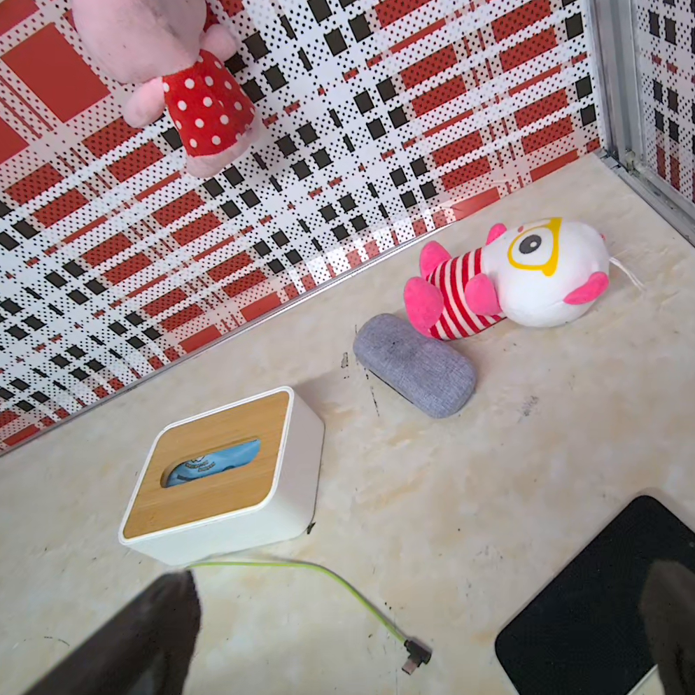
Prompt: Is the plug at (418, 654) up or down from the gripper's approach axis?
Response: You'd move down.

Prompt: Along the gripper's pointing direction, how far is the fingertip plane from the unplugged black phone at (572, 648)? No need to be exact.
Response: Close to 12 cm.

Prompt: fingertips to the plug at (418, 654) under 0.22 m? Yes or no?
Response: no

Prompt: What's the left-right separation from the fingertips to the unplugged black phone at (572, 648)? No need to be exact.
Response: Around 10 cm right.

